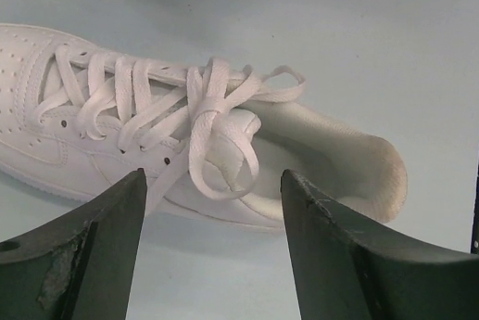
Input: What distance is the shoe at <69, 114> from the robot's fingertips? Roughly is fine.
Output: approx 9 cm
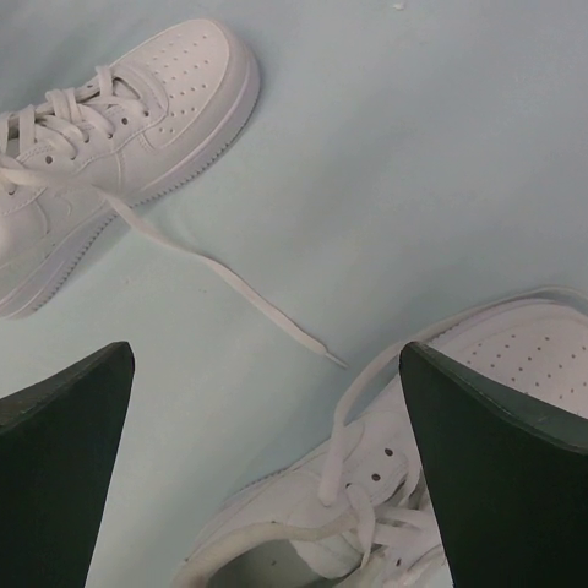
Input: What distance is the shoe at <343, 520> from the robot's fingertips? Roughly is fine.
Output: approx 10 cm
